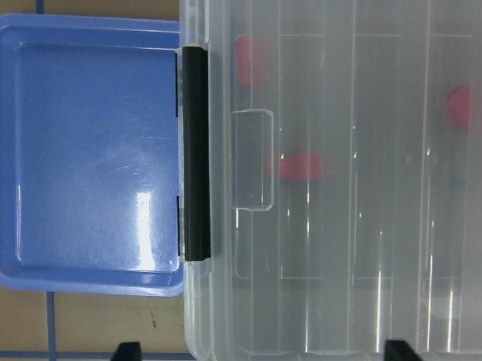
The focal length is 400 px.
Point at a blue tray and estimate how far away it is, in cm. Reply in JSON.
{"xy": [82, 164], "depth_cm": 50.2}
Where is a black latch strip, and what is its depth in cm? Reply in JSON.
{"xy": [196, 233], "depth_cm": 33.4}
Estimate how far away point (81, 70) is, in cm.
49.1
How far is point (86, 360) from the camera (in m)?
0.530
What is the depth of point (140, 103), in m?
0.495
